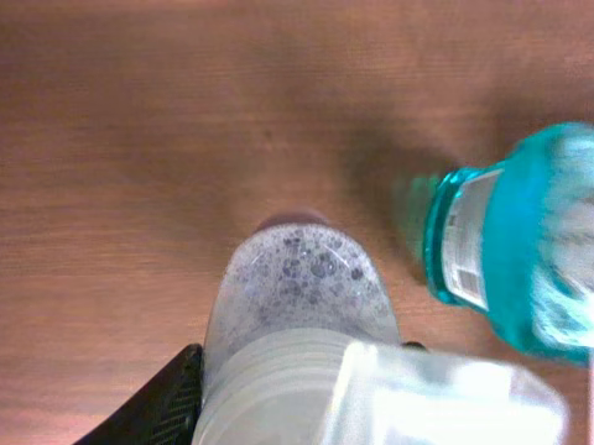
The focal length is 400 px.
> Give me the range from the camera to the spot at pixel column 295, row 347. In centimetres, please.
8.4
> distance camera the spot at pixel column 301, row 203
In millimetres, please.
259
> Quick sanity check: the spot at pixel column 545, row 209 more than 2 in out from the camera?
Yep
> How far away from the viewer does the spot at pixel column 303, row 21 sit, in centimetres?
26.3
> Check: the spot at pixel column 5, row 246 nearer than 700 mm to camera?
Yep
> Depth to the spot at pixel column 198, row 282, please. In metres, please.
0.263
